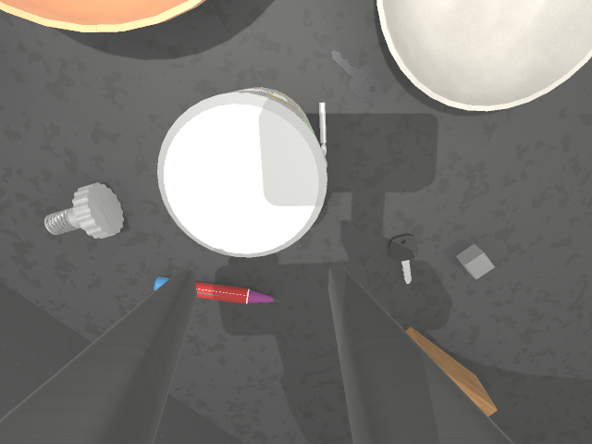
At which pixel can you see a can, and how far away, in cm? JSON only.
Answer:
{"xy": [243, 172], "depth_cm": 14.9}

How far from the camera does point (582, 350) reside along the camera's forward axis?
1.081 ft

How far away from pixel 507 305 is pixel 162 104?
325 mm

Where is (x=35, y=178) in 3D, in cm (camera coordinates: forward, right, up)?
(26.0, -19.2, 3.2)

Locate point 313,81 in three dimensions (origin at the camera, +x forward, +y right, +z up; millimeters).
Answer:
(238, 12, 95)

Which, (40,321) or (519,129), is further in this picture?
(40,321)

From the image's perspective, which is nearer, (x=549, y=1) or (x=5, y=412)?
(x=549, y=1)

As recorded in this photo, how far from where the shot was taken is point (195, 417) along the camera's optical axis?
681mm

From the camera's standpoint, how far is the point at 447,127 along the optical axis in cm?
25.1

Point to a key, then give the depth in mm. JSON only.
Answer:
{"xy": [403, 252], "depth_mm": 284}

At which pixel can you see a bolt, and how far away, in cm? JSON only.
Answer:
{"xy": [90, 213], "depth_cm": 23.1}

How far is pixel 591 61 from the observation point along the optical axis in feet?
0.775

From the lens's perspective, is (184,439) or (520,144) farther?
(184,439)

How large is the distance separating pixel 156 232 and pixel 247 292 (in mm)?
87

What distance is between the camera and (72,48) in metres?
0.228

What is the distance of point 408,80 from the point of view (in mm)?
239

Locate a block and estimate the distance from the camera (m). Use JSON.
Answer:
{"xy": [475, 261], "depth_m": 0.272}

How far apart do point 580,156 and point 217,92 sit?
0.267m

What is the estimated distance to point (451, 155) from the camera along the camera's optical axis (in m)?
0.259

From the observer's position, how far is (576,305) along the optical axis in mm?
311

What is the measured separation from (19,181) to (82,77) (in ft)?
0.311

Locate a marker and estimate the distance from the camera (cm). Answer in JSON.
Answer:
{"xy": [225, 292], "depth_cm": 28.7}
